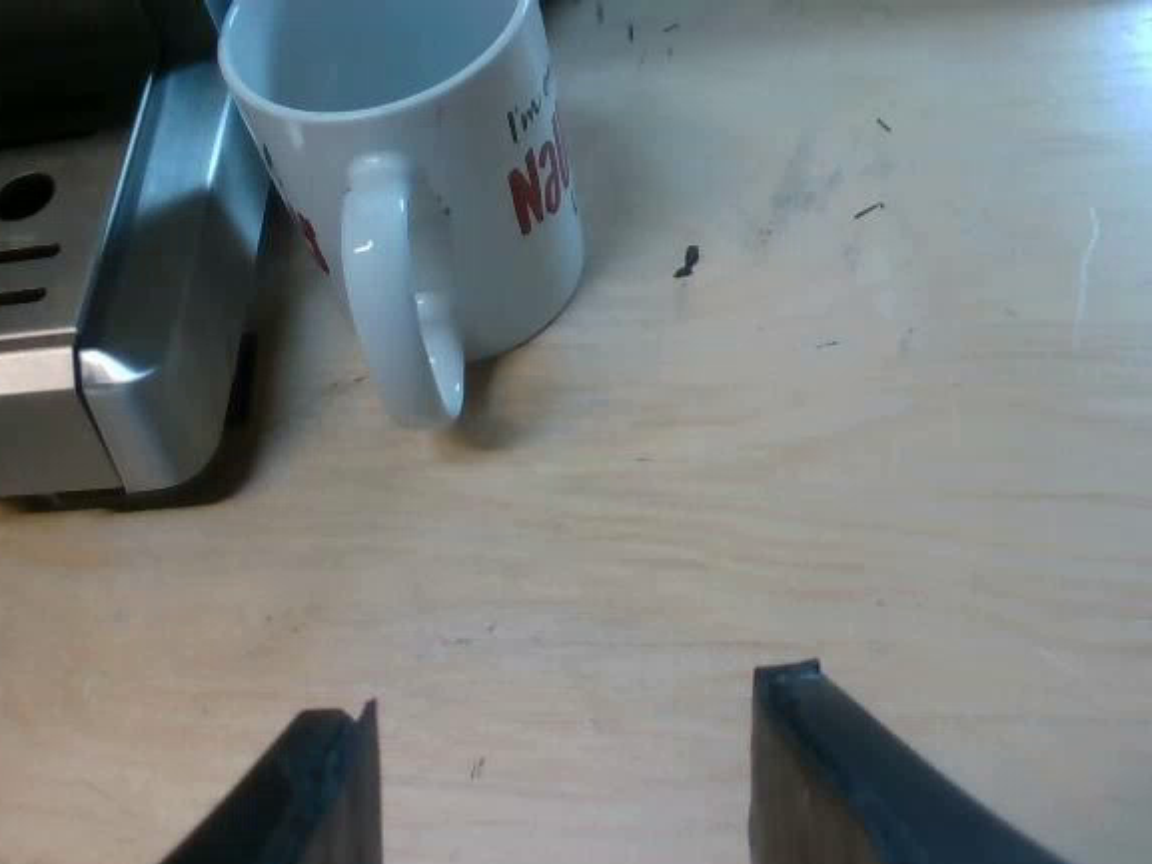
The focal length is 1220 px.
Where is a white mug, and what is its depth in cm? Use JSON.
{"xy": [424, 170], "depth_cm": 29.4}
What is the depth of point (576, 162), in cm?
39.5
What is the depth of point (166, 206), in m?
0.339
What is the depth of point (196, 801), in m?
0.301
